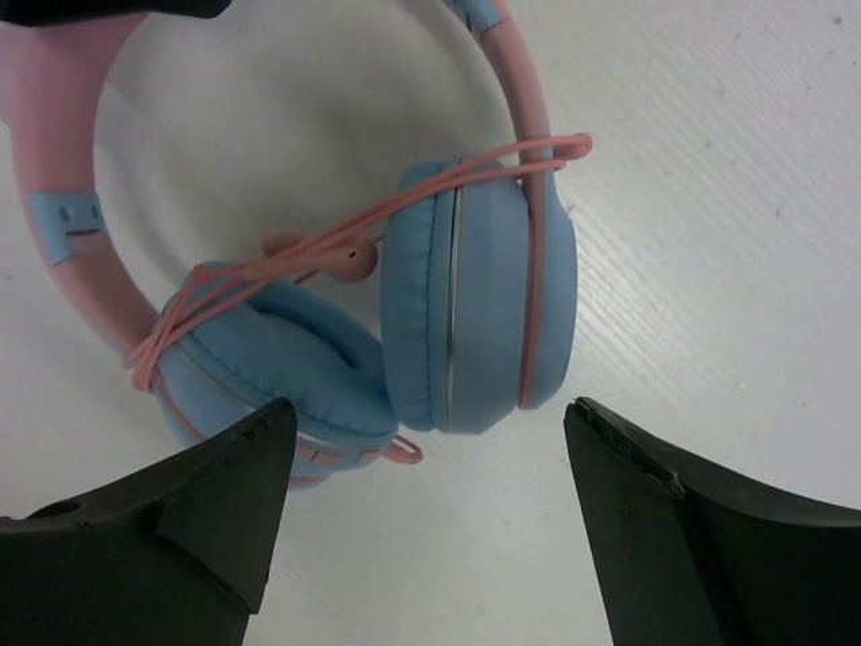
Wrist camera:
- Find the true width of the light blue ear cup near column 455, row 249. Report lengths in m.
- around 0.039 m
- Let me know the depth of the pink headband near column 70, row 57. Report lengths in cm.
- around 14.5 cm
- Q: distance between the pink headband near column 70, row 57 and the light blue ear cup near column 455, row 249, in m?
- around 0.119 m
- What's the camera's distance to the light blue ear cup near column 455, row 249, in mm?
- around 142 mm
